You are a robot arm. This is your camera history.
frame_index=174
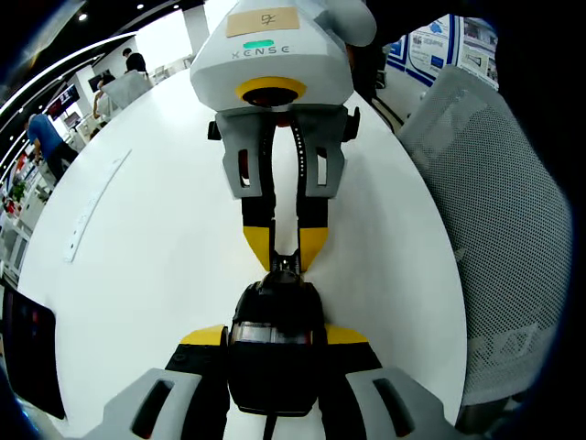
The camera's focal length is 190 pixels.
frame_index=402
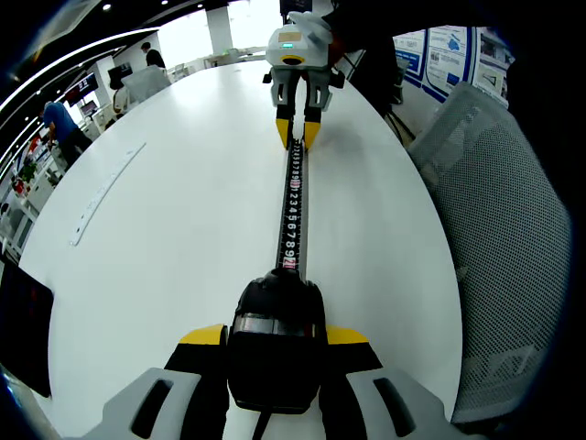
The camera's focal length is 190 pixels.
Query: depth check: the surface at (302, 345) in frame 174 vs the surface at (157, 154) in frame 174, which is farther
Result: the surface at (157, 154) in frame 174
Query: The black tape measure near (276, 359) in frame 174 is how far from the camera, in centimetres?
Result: 6.8 centimeters
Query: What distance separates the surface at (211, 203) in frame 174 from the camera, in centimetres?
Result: 22.1 centimeters
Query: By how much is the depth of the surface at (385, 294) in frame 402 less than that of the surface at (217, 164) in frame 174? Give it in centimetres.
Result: 10.0 centimeters
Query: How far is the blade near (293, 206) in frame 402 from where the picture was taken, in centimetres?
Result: 21.8 centimeters
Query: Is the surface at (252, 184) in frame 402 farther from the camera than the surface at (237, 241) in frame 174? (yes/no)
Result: yes
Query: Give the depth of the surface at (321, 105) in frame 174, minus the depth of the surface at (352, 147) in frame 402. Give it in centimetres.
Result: -19.6 centimeters
